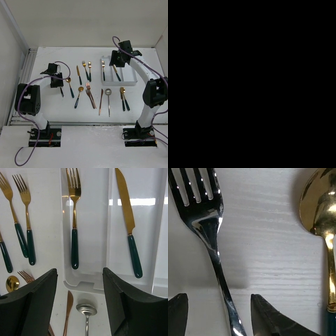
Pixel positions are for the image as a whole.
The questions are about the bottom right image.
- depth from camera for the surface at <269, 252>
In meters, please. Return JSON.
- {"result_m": 0.152}
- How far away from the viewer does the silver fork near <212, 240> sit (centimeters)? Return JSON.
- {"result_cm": 13.8}
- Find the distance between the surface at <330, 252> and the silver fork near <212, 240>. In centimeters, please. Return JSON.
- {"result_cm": 7.8}
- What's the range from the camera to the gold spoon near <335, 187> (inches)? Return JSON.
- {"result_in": 5.3}
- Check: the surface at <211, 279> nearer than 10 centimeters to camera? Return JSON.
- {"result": false}
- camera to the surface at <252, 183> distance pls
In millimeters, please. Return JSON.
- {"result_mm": 135}
